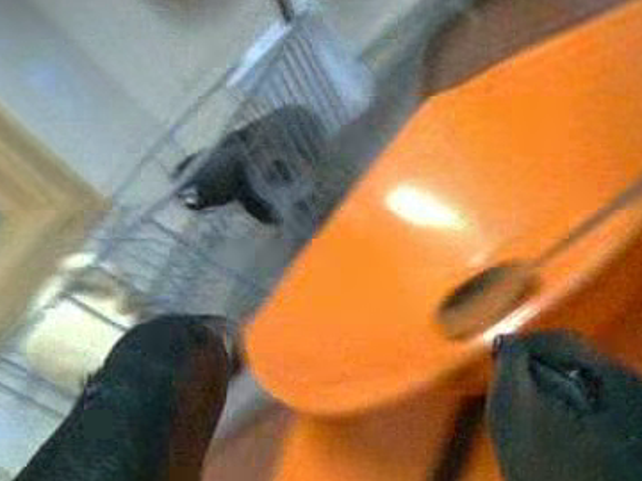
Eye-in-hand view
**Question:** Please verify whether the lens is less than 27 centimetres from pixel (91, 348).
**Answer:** nope

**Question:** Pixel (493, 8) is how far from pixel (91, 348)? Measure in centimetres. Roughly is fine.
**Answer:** approx. 44 centimetres

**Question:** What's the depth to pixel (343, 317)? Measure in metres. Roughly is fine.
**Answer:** approx. 0.31 metres

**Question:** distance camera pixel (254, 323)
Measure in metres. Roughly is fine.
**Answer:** approx. 0.30 metres

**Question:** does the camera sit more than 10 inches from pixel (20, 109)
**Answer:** yep

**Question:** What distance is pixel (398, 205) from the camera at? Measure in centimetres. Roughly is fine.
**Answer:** approx. 34 centimetres

